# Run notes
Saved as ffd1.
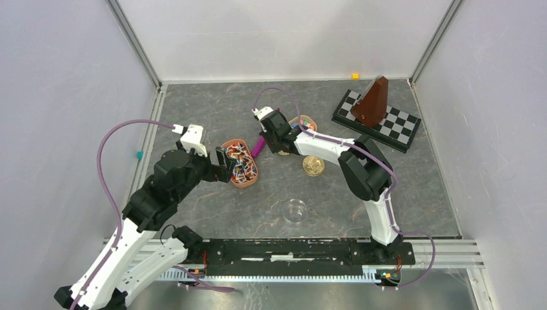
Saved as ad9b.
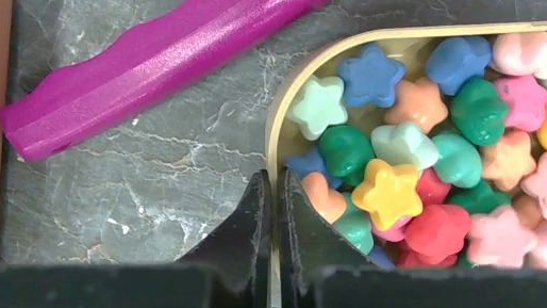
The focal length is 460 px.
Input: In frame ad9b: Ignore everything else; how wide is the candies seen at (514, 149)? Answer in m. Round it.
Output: About 0.02 metres.
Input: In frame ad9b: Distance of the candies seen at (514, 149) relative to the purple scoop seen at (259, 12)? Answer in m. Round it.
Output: About 0.10 metres.
